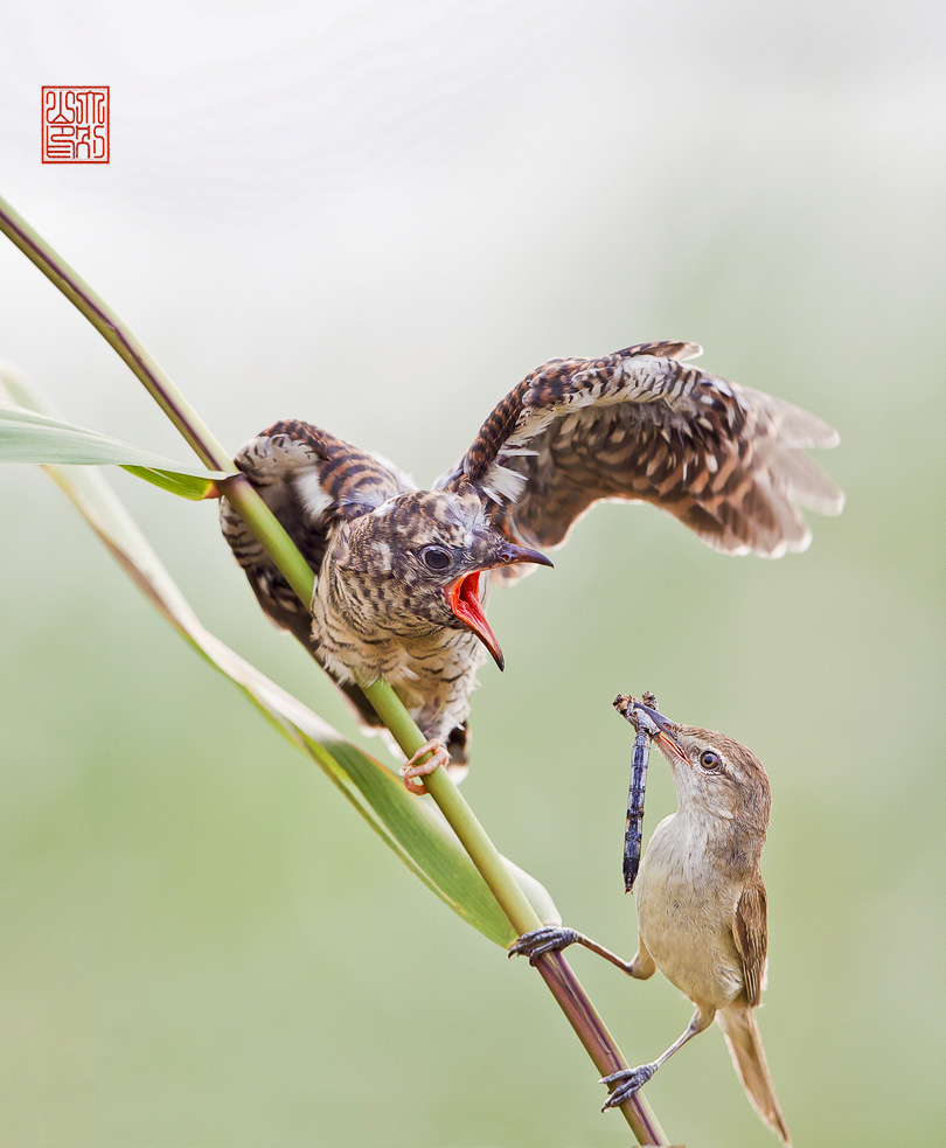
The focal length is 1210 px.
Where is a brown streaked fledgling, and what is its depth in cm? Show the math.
Location: (515, 510)
Edge pixels: (263, 604), (805, 412)
Size in pixels = √((805 - 263)² + (604 - 412)²) = 575 px
Real size ≈ 22.5 cm
Depth = focal length · real size / size in pixels = 1210 · 22.5 / 575 = 47.3 cm
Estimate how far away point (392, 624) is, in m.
0.451
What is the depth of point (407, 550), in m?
0.437
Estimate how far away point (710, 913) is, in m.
0.371
